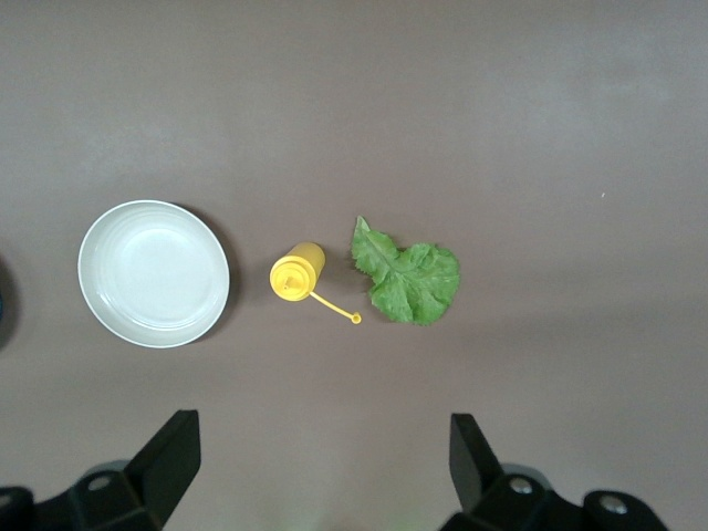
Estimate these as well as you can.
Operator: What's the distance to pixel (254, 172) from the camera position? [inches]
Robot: 21.8 inches
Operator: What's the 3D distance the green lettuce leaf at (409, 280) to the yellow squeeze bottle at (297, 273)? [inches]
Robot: 7.5 inches
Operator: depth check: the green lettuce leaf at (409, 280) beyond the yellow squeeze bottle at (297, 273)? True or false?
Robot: True
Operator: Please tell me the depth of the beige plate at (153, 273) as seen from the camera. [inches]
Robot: 22.7 inches
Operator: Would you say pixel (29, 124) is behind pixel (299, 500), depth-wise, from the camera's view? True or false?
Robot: False
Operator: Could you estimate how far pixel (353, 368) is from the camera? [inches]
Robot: 23.9 inches
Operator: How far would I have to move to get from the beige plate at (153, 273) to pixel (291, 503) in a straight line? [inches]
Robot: 15.8 inches
